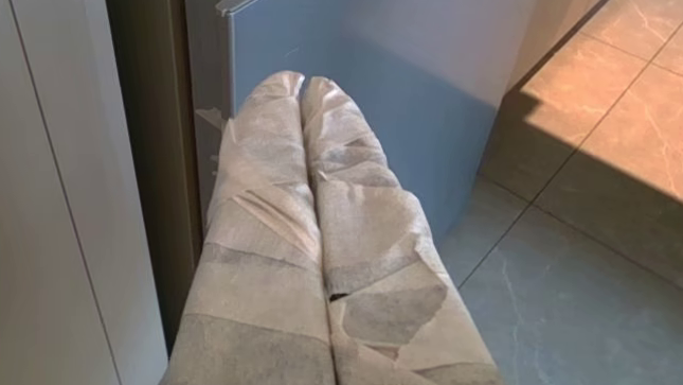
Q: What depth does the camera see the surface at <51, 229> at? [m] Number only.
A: 0.522
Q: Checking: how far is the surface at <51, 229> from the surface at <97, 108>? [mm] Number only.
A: 108
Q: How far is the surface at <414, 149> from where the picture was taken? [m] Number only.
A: 0.883
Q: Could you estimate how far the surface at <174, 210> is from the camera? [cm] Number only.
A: 64.0
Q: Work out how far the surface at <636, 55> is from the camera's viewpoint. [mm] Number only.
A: 1773
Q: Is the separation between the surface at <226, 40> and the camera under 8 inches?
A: No
